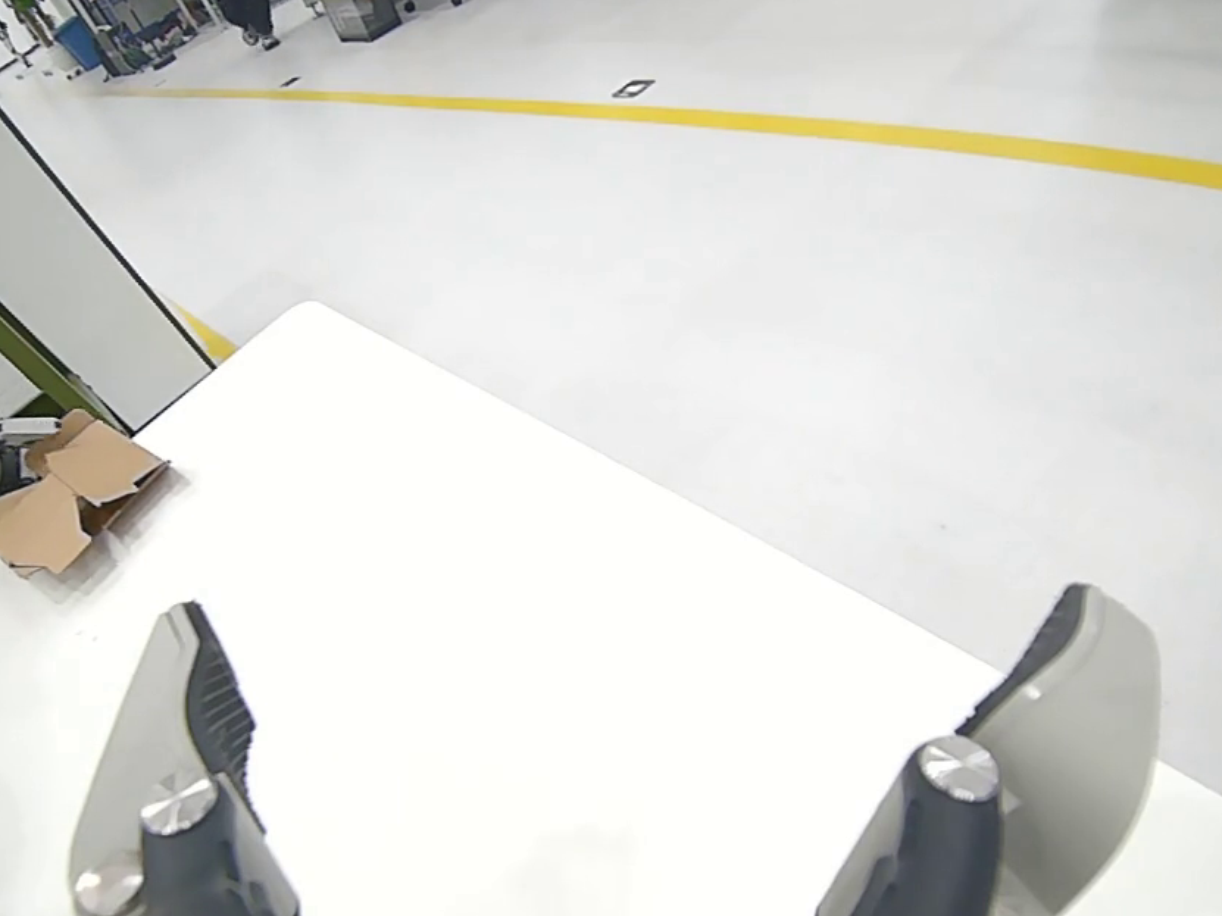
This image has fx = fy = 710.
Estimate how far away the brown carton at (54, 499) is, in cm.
58.2
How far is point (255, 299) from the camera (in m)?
2.095
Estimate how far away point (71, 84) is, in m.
3.709
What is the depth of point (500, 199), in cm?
211.7
